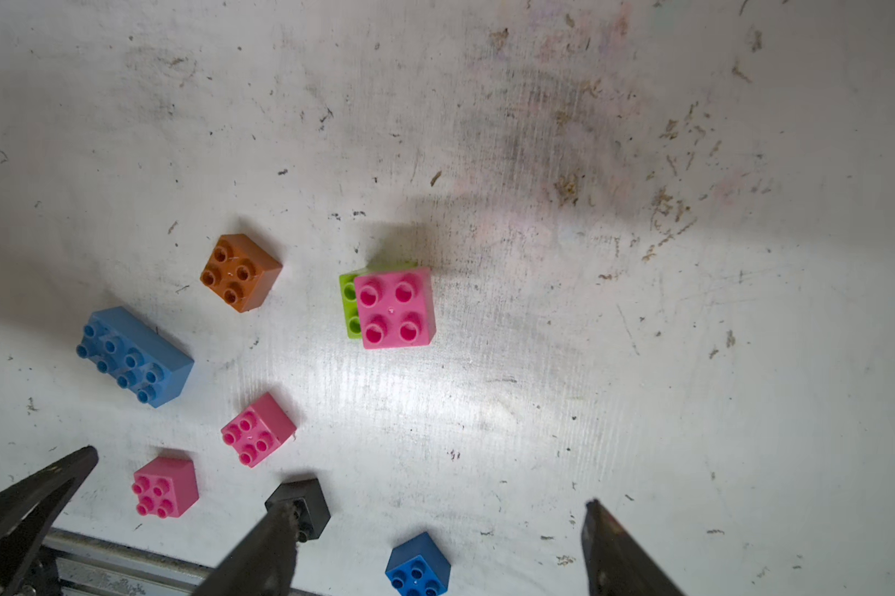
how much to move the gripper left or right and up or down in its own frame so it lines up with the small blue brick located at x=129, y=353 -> 19.9 cm to the left, then 3.4 cm down
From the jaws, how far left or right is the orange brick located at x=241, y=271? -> 11.6 cm to the left
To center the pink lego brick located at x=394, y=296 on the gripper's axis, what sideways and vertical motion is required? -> 2.1 cm to the left, then 2.4 cm up
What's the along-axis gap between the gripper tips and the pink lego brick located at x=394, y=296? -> 8.6 cm
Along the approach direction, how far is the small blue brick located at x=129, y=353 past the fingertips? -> 13.5 cm
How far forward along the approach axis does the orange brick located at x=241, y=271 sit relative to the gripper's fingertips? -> 13.8 cm
